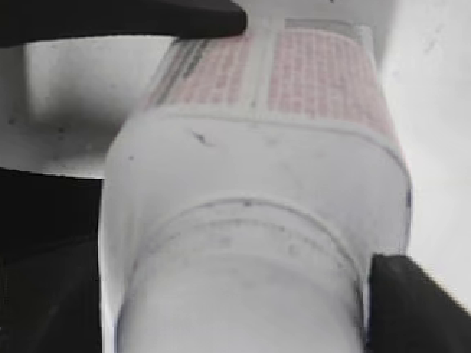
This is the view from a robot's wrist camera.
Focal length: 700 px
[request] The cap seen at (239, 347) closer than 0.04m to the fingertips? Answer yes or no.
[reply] yes
